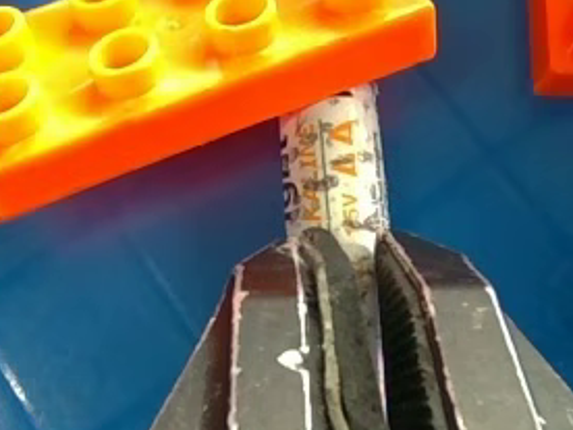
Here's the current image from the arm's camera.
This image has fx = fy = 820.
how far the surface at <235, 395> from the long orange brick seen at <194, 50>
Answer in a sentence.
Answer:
distance from the surface at <235, 395> to the long orange brick seen at <194, 50> is roughly 5.3 cm
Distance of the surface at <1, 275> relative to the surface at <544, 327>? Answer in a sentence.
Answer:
As the crow flies, the surface at <544, 327> to the surface at <1, 275> is 7.4 cm.
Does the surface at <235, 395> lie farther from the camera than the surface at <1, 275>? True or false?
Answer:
false
